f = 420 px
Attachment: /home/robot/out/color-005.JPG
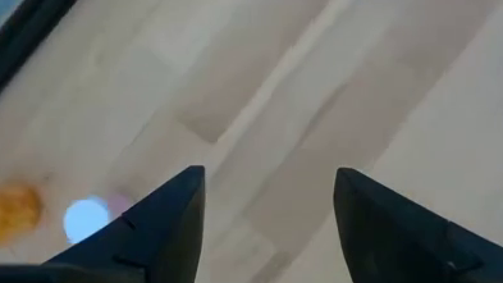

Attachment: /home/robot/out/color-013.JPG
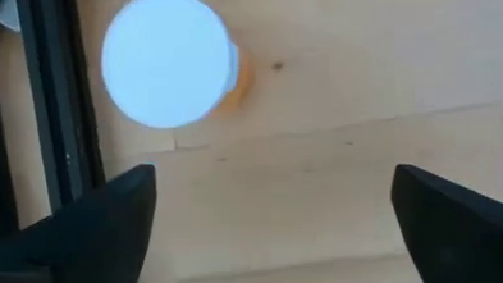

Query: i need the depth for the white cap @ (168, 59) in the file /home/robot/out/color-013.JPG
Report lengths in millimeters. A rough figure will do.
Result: 133 mm
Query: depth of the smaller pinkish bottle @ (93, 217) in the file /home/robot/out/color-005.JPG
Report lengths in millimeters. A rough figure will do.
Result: 231 mm
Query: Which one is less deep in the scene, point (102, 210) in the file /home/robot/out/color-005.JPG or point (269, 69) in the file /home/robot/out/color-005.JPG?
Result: Point (102, 210) in the file /home/robot/out/color-005.JPG
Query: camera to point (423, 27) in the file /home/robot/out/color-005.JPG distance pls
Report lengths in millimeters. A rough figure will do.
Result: 294 mm
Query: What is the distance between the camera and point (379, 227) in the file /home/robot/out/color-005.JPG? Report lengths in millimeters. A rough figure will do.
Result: 81 mm
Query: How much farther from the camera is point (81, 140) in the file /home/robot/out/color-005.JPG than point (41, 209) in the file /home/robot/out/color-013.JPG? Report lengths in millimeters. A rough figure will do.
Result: 76 mm
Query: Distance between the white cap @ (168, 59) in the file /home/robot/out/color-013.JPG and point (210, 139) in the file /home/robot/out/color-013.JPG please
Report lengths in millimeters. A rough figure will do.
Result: 75 mm
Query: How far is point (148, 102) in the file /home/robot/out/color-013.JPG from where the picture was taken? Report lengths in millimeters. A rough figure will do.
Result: 135 mm
